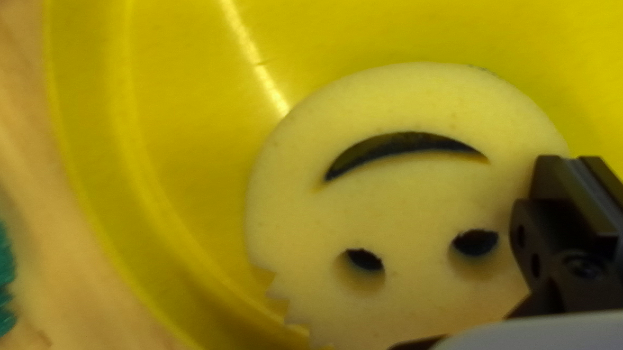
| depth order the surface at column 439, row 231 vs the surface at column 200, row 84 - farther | The surface at column 200, row 84. |
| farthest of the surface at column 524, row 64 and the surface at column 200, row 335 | The surface at column 200, row 335. |
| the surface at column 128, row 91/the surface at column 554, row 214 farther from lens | The surface at column 128, row 91. |
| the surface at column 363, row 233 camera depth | 16.8 centimeters. |
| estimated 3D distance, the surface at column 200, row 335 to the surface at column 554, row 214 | 13.8 centimeters. |
